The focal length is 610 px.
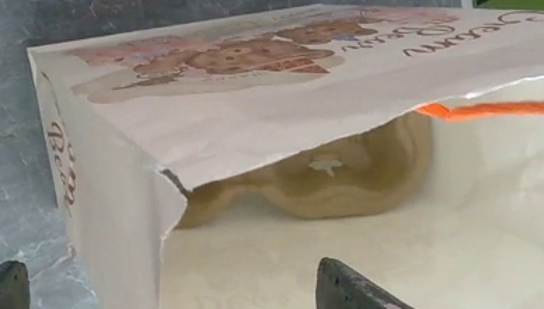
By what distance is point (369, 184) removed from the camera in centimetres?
36.4

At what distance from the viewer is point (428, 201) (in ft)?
1.130

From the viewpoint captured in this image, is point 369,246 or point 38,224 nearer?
point 369,246

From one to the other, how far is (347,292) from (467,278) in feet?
0.598

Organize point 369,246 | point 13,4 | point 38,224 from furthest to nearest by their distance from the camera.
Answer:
1. point 38,224
2. point 13,4
3. point 369,246

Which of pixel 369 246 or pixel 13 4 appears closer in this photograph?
pixel 369 246

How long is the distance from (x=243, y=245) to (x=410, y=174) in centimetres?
10.2

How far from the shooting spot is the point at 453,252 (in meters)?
0.307

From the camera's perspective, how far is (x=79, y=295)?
415mm

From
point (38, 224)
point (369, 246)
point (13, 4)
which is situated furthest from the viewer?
point (38, 224)

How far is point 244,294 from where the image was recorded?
0.286 metres

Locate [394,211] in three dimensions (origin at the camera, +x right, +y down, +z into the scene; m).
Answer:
(0.066, 0.032, 0.348)

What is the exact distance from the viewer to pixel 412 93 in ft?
0.549

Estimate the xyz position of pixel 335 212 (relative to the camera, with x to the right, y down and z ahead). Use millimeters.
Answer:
(35, 34, 356)

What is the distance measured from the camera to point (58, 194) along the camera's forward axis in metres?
0.385

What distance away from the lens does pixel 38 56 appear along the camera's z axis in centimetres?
34.4

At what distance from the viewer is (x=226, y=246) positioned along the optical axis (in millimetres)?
334

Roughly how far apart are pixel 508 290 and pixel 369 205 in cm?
9.5

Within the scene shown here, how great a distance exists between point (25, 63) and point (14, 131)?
0.142 ft

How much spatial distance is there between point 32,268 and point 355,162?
0.740ft

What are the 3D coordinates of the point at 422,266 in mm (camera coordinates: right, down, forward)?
(70, 53, 298)
